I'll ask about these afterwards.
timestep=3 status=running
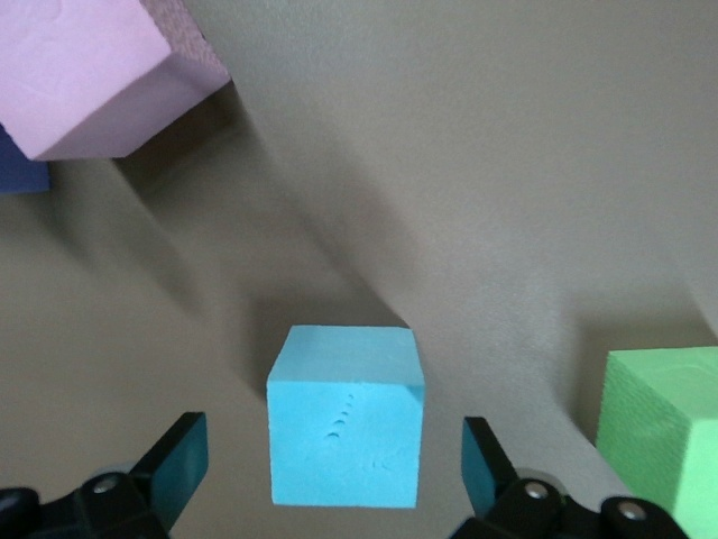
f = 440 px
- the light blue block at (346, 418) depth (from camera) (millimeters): 171
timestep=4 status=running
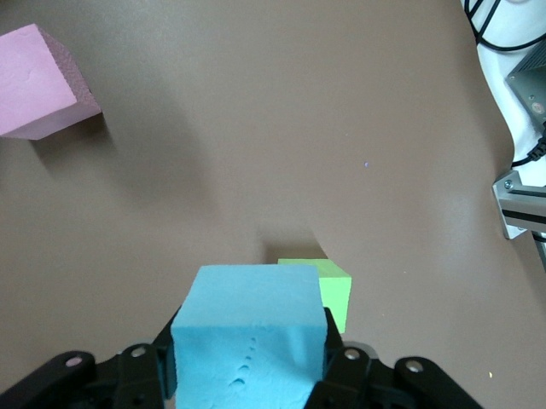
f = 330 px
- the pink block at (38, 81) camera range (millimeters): 243
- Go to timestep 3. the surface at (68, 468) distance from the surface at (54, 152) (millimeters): 195
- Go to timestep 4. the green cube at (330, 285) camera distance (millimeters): 316
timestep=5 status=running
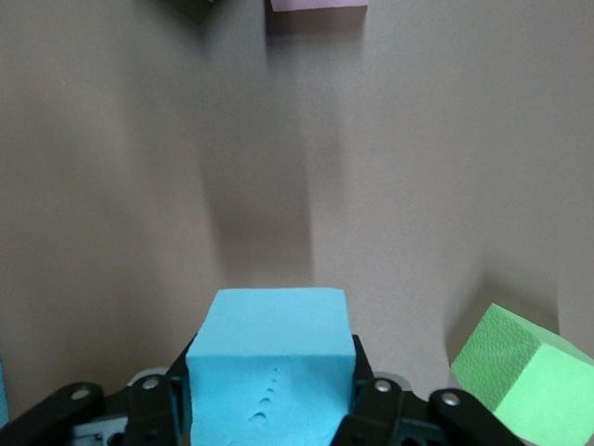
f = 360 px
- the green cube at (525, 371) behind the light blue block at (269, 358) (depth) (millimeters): 91
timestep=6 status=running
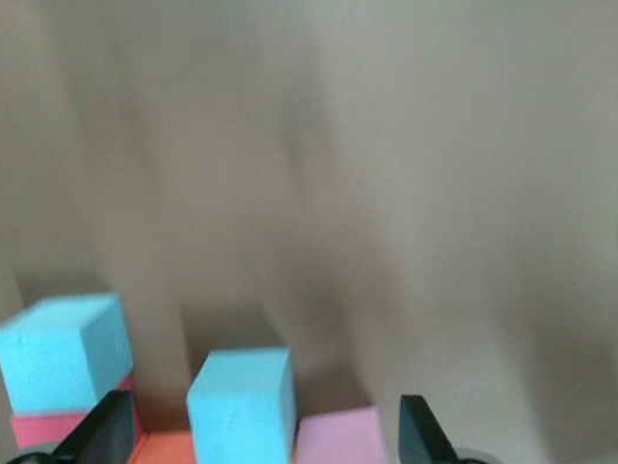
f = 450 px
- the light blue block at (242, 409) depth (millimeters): 279
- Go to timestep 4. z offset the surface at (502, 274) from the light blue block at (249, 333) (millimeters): 315
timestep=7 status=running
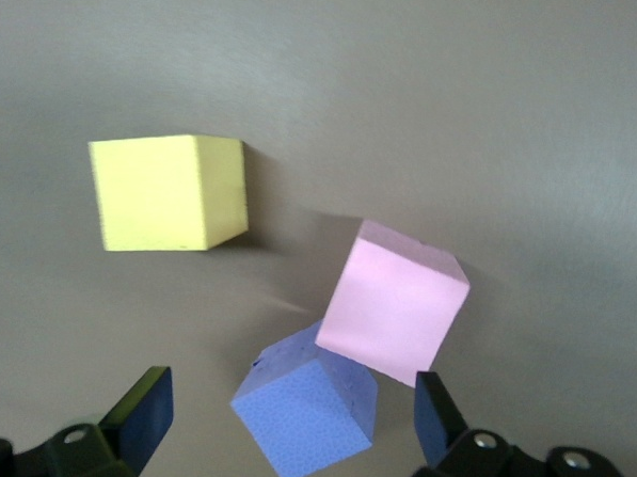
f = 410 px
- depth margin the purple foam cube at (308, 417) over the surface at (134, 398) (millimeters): 100
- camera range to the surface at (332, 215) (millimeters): 266
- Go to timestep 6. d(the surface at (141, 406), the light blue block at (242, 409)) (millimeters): 119
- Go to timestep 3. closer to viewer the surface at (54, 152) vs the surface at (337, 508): surface at (54, 152)
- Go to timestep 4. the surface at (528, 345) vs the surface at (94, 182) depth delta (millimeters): 148
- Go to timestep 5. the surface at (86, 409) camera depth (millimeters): 101
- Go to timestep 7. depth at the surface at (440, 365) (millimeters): 274
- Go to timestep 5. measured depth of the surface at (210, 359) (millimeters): 120
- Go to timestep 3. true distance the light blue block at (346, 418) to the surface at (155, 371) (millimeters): 121
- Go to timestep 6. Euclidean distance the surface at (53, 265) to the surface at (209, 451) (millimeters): 177
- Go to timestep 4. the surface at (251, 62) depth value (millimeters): 329
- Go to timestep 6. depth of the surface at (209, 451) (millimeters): 288
